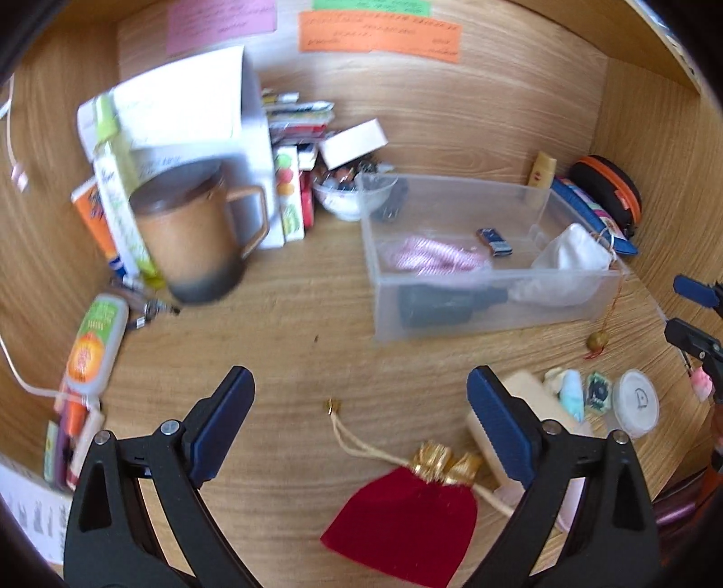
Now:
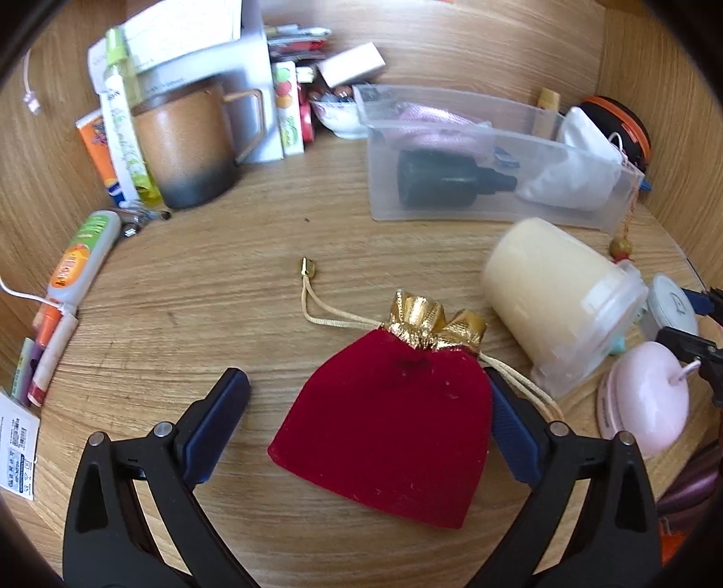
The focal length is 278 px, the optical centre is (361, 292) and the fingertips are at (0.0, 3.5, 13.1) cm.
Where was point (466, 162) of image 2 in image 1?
[461, 291]
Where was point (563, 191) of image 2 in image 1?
[551, 298]
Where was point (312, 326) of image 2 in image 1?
[334, 451]
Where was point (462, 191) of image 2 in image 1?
[458, 313]
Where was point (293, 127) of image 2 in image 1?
[295, 215]
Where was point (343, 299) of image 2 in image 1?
[355, 427]
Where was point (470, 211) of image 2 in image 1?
[465, 326]
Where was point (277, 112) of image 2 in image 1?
[279, 201]
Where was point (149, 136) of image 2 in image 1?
[154, 239]
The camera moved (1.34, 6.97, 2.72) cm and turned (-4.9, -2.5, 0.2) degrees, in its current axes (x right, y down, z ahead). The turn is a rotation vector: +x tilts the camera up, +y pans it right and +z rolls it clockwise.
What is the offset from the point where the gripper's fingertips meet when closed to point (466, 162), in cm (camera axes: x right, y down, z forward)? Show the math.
Match in image 1: (461, 291)
Lens distortion: too large to triangulate
Estimated depth ≈ 15.2 cm
Right of the camera ≈ 6.5 cm
Down from the camera ≈ -8.2 cm
From the fingertips = (right, down, depth) - fingertips = (6.5, -8.2, 15.2) - (0.0, 3.5, 13.1) = (6.5, -11.7, 2.1) cm
Between the fingers? no
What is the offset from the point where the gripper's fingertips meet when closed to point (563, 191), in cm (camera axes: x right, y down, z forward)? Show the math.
Match in image 1: (551, 298)
Lens distortion: too large to triangulate
Estimated depth ≈ 16.5 cm
Right of the camera ≈ 15.8 cm
Down from the camera ≈ -7.9 cm
From the fingertips = (right, down, depth) - fingertips = (15.8, -7.9, 16.5) - (0.0, 3.5, 13.1) = (15.8, -11.4, 3.4) cm
Between the fingers? no
